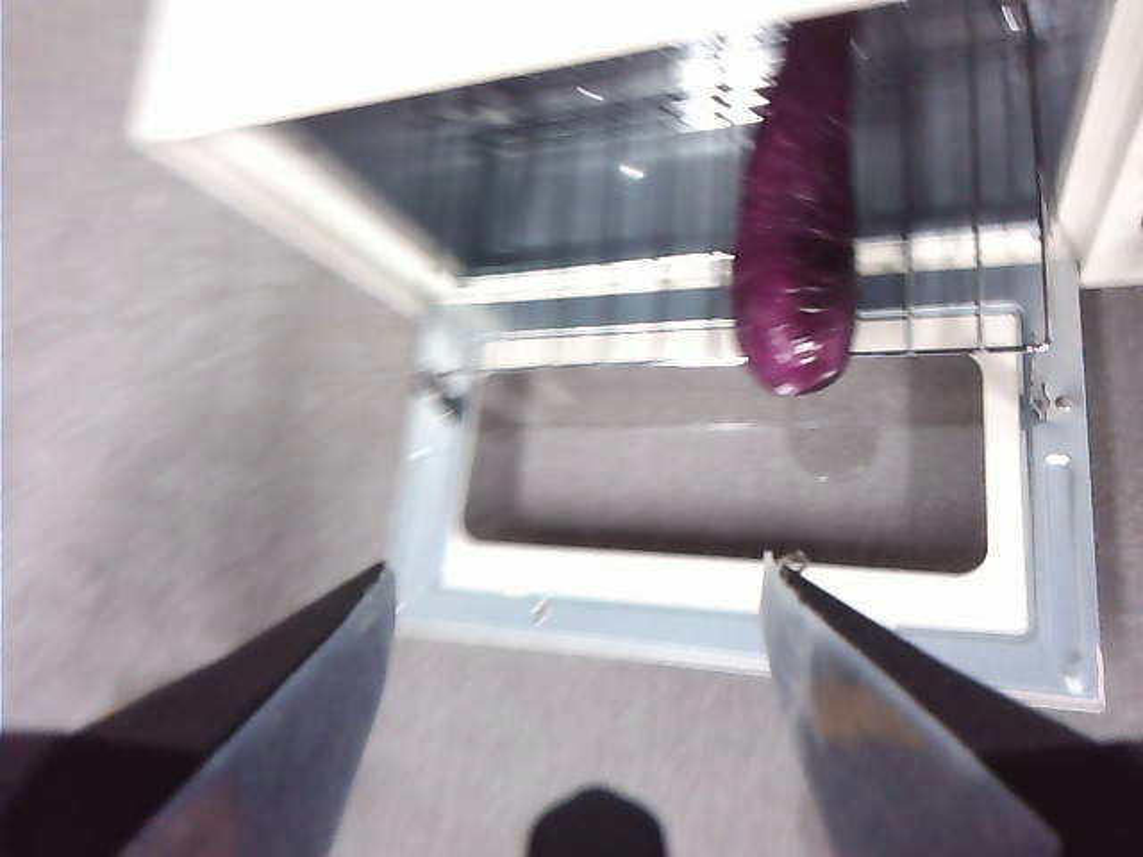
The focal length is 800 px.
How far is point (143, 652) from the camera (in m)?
0.47
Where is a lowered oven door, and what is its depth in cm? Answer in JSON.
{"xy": [734, 599], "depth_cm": 31.4}
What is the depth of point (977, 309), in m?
0.31
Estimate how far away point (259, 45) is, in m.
0.25
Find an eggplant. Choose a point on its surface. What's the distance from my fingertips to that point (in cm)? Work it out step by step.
Where the fingertips would meet: at (585, 581), depth ≈ 13.4 cm
Eggplant: at (799, 232), depth ≈ 25.9 cm
Forward = object depth - fingertip depth = 25.9 - 13.4 = 12.5 cm
Right of the fingertips ≈ 6.9 cm
Down from the fingertips ≈ -8.8 cm
Distance = √(forward² + right² + down²) = √(12.5² + 6.9² + (-8.8)²) = 16.8 cm
